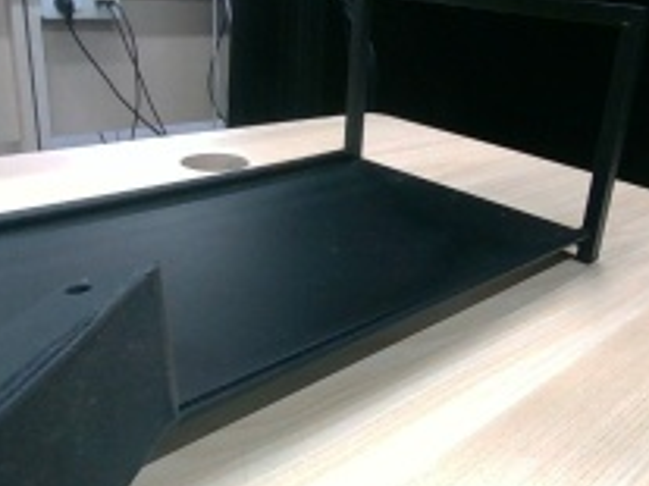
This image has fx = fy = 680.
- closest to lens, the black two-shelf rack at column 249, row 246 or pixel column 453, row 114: the black two-shelf rack at column 249, row 246
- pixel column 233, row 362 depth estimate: 0.26 m
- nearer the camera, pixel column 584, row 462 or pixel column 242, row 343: pixel column 584, row 462
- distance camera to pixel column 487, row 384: 0.26 m
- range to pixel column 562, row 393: 0.25 m
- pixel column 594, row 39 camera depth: 1.10 m
